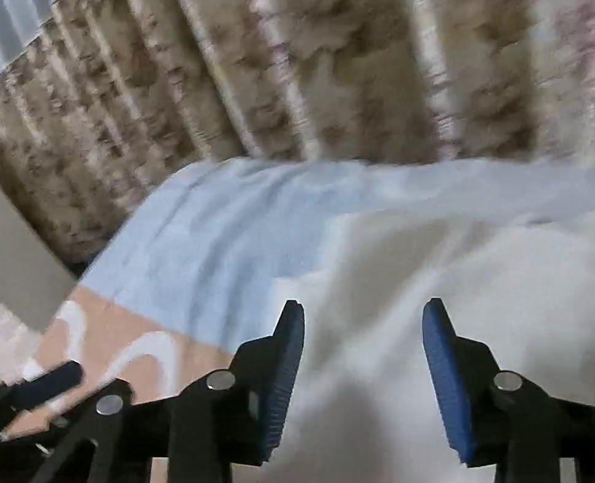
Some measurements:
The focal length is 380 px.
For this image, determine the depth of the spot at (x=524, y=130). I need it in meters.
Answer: 0.514 meters
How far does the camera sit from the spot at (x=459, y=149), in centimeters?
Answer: 53.1 centimeters
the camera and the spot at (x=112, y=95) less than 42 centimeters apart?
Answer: nope
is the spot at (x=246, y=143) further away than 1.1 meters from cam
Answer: nope
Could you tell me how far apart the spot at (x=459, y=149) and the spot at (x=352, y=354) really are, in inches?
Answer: 16.5 inches
